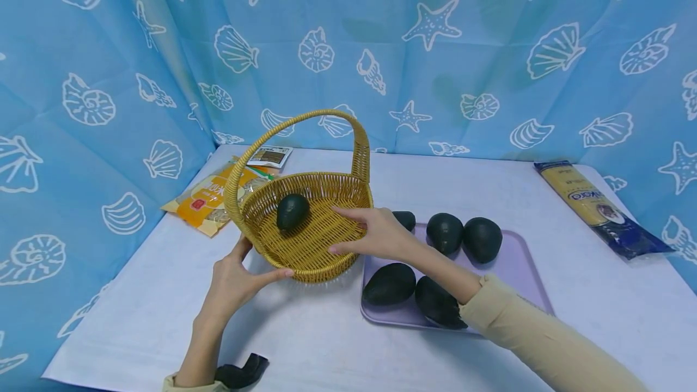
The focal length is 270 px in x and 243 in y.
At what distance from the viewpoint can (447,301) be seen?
1.087ft

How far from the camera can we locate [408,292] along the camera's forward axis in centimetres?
42.6

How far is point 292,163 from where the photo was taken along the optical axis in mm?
705

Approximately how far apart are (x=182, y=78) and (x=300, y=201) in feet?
1.517

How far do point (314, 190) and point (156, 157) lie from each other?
1.141ft

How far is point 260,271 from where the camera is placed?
1.643 feet

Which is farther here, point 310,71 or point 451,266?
point 310,71

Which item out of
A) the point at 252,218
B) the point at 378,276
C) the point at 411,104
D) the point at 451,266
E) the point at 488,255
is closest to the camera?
the point at 451,266

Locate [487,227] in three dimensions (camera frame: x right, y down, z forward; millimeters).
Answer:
(260, 60, 484)

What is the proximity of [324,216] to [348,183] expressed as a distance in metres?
0.094

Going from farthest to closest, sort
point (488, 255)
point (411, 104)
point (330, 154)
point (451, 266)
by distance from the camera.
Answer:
1. point (330, 154)
2. point (411, 104)
3. point (488, 255)
4. point (451, 266)

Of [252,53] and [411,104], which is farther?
[411,104]

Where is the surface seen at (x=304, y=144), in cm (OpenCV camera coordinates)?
(-10.7, -16.3, 76.2)

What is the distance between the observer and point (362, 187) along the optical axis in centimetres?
55.6

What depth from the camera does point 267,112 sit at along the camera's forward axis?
2.217 feet

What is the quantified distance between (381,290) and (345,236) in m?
0.150

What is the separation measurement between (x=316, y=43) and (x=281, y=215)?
1.263 ft

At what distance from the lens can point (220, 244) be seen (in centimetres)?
53.6

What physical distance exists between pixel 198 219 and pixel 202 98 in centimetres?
34.9

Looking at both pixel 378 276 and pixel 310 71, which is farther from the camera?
pixel 310 71

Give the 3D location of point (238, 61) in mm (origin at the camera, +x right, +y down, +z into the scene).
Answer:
(-221, -317, 570)

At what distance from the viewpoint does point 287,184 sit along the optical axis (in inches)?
22.76

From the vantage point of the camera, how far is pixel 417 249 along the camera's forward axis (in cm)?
32.4
